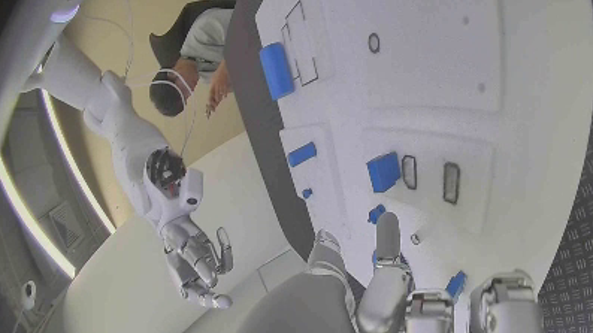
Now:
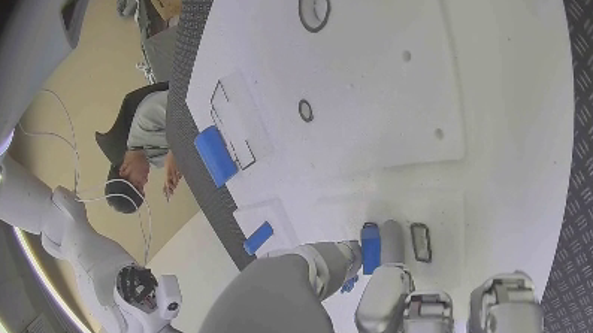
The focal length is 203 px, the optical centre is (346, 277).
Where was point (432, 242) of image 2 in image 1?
[461, 184]
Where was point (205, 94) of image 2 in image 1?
[279, 12]
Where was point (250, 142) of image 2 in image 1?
[316, 60]
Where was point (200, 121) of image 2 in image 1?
[267, 37]
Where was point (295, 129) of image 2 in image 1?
[360, 57]
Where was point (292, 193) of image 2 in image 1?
[343, 118]
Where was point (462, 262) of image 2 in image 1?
[484, 211]
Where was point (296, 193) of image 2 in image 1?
[347, 118]
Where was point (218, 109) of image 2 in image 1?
[291, 26]
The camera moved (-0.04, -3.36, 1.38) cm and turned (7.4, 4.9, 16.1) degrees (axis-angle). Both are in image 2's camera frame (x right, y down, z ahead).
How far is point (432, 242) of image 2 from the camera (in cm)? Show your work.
Same point in image 1: (461, 184)
Lens distortion: too large to triangulate
Estimated depth ≈ 11.3 cm
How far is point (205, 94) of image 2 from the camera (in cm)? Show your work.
Same point in image 1: (279, 12)
Lens distortion: too large to triangulate
Estimated depth ≈ 16.8 cm
